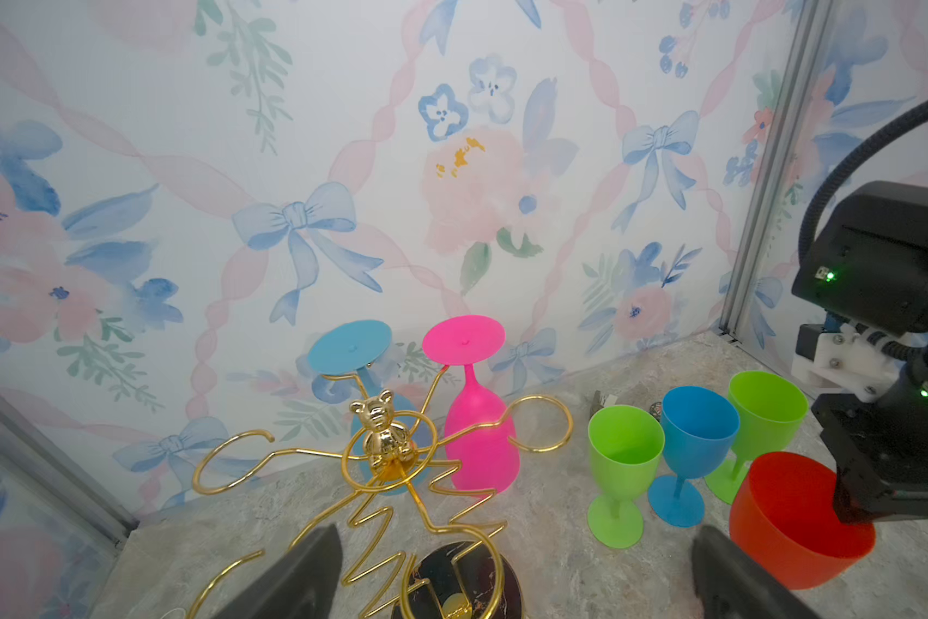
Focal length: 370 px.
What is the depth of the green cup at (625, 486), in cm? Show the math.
True size ≈ 18.5 cm
Edge pixels: (625, 547), (626, 405)
Size in pixels = √((626 − 625)² + (547 − 405)²) = 142 px
Depth = focal length × true size ÷ size in pixels = 370 × 18.5 ÷ 142 = 48.2 cm
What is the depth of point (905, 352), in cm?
24.7
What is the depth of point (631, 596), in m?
0.436
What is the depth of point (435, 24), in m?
0.438
